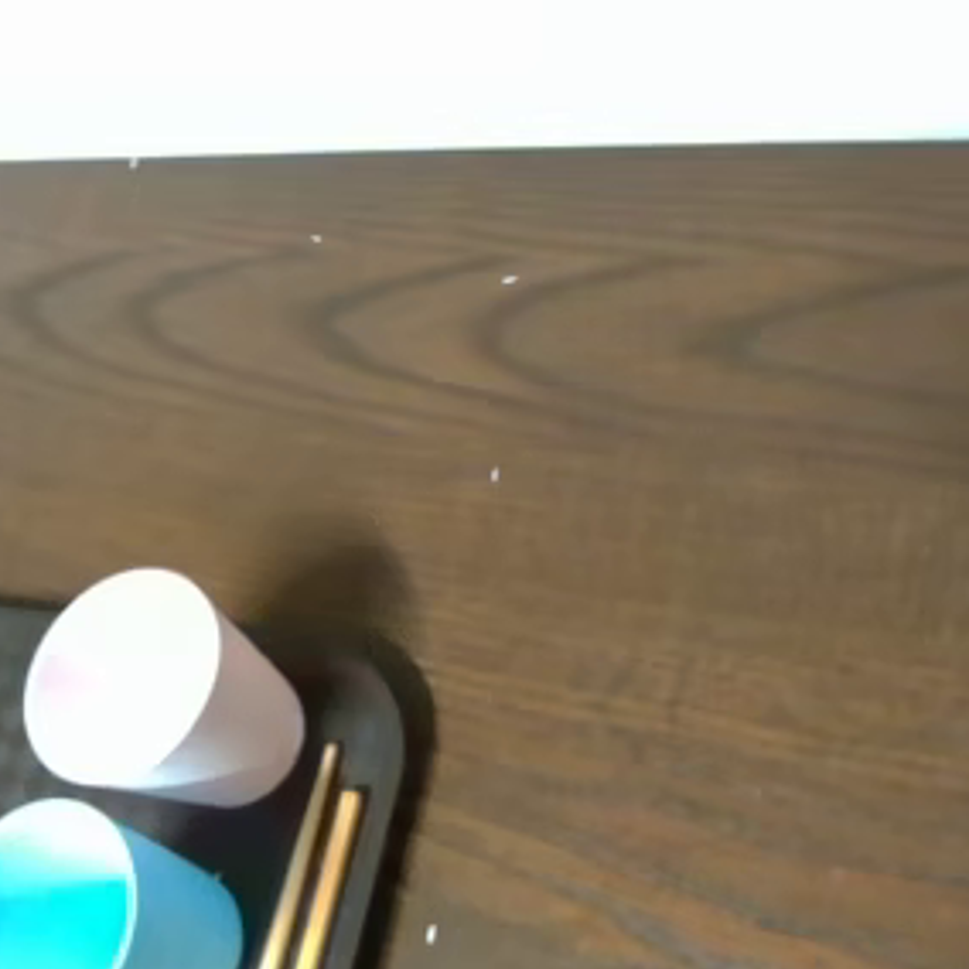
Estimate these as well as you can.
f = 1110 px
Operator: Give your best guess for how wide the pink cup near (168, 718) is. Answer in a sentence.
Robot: The span of the pink cup near (168, 718) from edge to edge is 0.095 m.
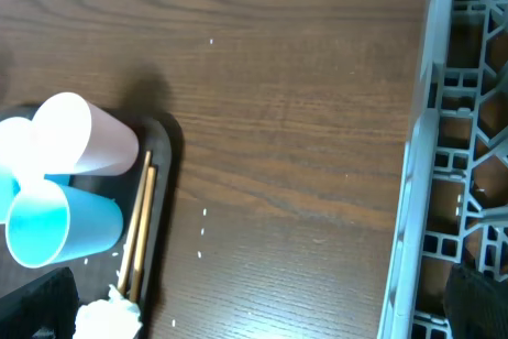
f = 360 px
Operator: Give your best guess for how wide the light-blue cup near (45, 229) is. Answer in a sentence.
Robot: The span of the light-blue cup near (45, 229) from edge to edge is 0.070 m.
